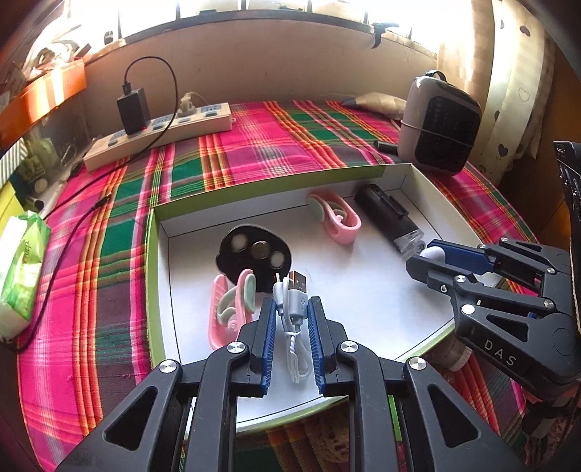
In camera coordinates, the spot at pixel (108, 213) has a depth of 18 cm.
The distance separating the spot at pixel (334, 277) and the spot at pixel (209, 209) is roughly 10 cm.
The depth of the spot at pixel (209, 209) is 16 cm.
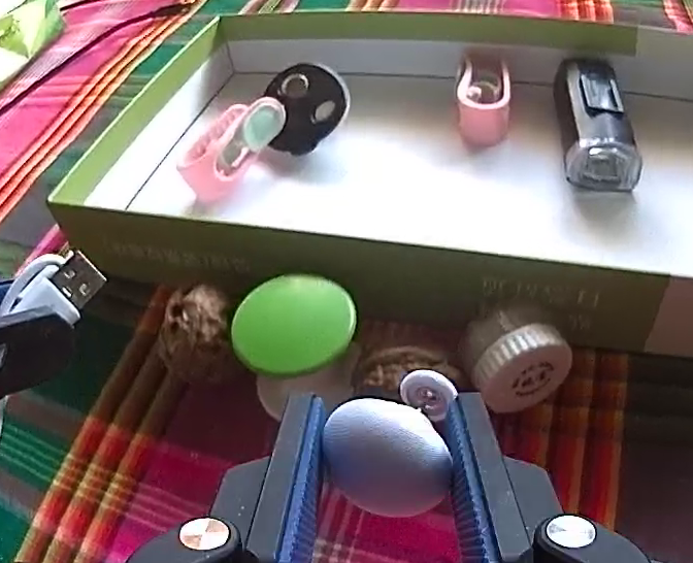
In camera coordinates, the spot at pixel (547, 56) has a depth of 26 cm.
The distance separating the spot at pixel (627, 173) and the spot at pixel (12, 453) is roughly 23 cm.
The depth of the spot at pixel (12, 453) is 18 cm.
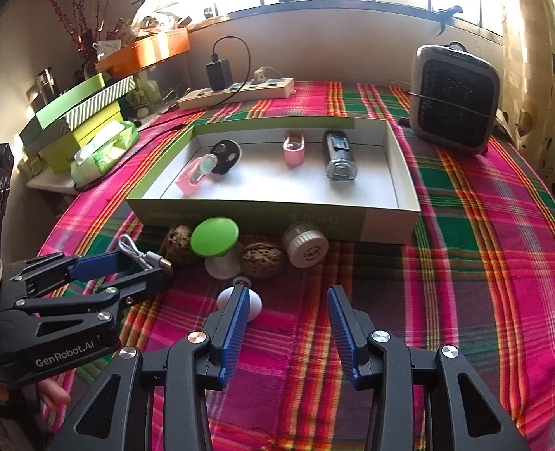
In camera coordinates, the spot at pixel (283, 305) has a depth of 14 cm.
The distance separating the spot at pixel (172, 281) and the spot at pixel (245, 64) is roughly 61 cm.
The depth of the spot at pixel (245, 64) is 54 cm.
